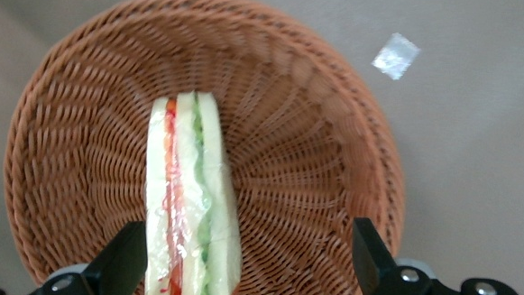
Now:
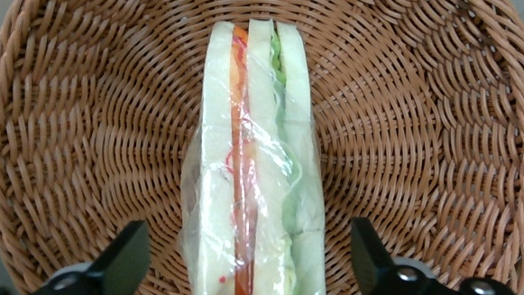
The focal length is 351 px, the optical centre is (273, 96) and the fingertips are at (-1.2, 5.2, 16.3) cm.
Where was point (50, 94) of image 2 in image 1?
[51, 167]
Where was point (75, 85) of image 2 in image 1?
[68, 156]
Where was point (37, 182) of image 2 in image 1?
[54, 232]
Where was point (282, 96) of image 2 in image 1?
[200, 150]
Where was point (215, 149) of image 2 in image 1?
[155, 196]
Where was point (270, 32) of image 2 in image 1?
[191, 102]
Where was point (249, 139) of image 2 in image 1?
[178, 185]
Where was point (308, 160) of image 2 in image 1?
[217, 193]
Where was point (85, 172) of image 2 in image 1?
[88, 217]
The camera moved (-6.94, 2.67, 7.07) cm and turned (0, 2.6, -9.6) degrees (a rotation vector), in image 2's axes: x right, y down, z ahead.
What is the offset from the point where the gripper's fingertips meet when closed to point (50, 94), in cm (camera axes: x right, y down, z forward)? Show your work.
Match in image 1: (51, 167)
Lens distortion: small
With the camera's turn undone = (51, 167) rotated by (0, -2.6, 9.6) degrees = (19, 129)
Disparity in y = 129 − 94 = 35 px
Pixels from centre = 129 − 96 = 33 px
Depth = (focal length × move down − pixels from centre × move ahead) ÷ disparity = (351 × 2.67 − 33 × 7.07) ÷ 35 = (937.17 − 233.31) ÷ 35 = 703.86 ÷ 35 = 20.1 cm
Right of the camera = (x − centre x) × depth ÷ focal length = (50 − 273) × 20.1 ÷ 351 = -12.8 cm
Down from the camera = (y − centre y) × depth ÷ focal length = (94 − 96) × 20.1 ÷ 351 = -0.1 cm
Offset = (right, down, depth) − fingertips = (-12.8, -0.1, 20.1) − (-1.2, 5.2, 16.3) = (-11.6, -5.3, 3.8) cm
Is that point where the fingertips would close? no
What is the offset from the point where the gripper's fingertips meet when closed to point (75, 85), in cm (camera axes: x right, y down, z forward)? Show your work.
Match in image 1: (68, 156)
Lens distortion: small
With the camera's turn undone = (68, 156) rotated by (0, -2.6, 9.6) degrees = (39, 120)
Disparity in x = 39 − 75 = -36 px
Pixels from centre = 39 − 273 = -234 px
Depth = (focal length × move right − pixels from centre × move ahead) ÷ disparity = (351 × (-6.94) − (-234) × 7.07) ÷ (-36) = (-2435.94 − (-1654.38)) ÷ (-36) = -781.56 ÷ (-36) = 21.7 cm
Right of the camera = (x − centre x) × depth ÷ focal length = (75 − 273) × 21.7 ÷ 351 = -12.2 cm
Down from the camera = (y − centre y) × depth ÷ focal length = (85 − 96) × 21.7 ÷ 351 = -0.7 cm
Offset = (right, down, depth) − fingertips = (-12.2, -0.7, 21.7) − (-1.2, 5.2, 16.3) = (-11.0, -5.9, 5.4) cm
Is that point where the fingertips would close? no
